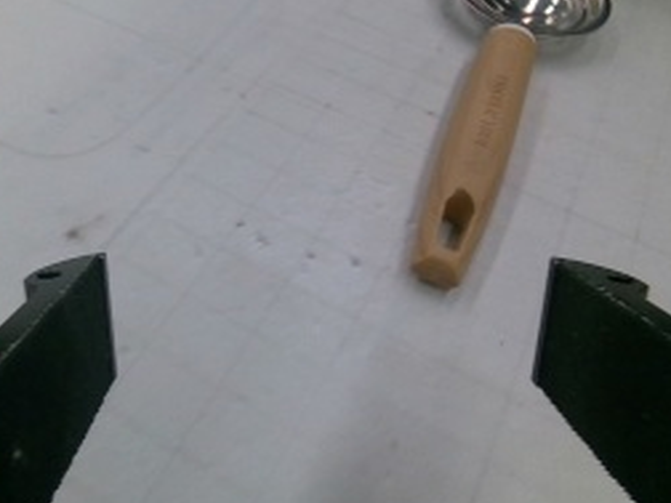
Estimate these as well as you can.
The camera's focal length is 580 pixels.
For horizontal centring in the photo, must the pale wooden handle travel left or right?
Left.
if the fingers only open to 0.83 centimeters, is the pale wooden handle narrow enough for them? Yes or no?
No.
